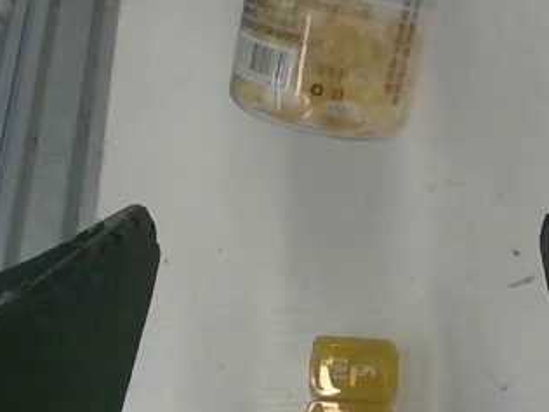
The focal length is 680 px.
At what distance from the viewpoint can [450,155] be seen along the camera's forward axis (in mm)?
389

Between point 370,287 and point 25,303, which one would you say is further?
point 370,287

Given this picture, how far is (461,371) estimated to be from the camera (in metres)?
0.34

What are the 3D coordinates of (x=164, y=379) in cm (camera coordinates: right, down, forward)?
(-5.4, 8.6, 35.6)

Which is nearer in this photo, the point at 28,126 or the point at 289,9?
the point at 289,9

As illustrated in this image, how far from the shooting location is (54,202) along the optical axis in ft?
1.32

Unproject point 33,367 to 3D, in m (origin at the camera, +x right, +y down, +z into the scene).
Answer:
(-0.033, 0.022, 0.100)

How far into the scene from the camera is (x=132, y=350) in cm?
14.2

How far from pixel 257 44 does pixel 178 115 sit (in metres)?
0.25

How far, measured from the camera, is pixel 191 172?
1.307ft

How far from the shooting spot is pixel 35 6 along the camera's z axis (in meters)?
0.46

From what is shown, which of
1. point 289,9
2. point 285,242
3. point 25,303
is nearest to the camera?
point 25,303

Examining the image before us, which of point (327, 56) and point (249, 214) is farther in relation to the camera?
point (249, 214)

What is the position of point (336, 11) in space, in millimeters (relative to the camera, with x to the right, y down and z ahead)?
(15, -47, 159)

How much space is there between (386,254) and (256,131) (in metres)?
0.11

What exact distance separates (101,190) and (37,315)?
307 mm

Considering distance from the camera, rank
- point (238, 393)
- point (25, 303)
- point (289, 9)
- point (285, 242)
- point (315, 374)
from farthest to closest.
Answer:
point (285, 242) > point (238, 393) > point (315, 374) > point (289, 9) > point (25, 303)

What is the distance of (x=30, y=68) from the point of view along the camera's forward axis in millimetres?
440

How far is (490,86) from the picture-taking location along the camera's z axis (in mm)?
404

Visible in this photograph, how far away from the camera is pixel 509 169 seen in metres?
0.38

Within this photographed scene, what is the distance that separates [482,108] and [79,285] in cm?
33.3

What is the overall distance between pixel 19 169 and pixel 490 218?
0.897 ft

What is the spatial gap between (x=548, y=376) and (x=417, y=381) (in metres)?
0.07
